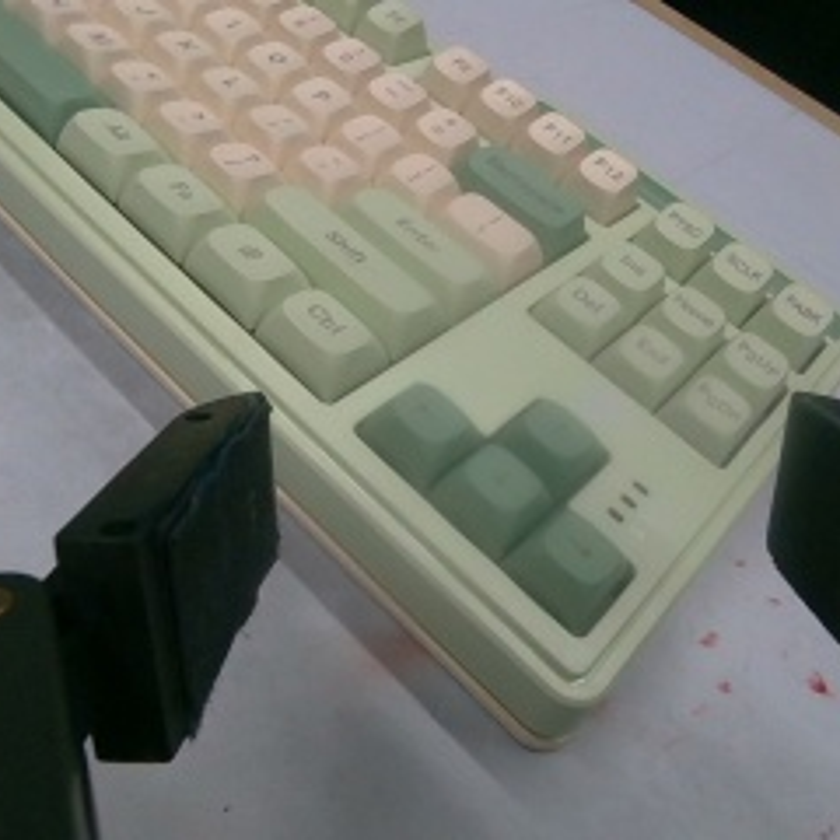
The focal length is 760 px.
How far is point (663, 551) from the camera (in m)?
0.15
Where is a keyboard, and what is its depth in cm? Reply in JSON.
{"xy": [355, 232], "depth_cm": 17.4}
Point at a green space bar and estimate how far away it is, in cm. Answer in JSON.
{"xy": [8, 57], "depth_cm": 17.8}
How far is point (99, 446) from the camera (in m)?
0.15
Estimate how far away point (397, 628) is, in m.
0.15
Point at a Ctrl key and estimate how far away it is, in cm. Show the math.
Position in the image: (313, 334)
Endpoints: (281, 302), (363, 384)
Size in the image = √((363 − 281)² + (384 − 302)²) = 116 px
Actual size ≈ 2.3 cm
Depth = focal length × actual size ÷ size in the image = 760 × 2.3 ÷ 116 = 15.1 cm
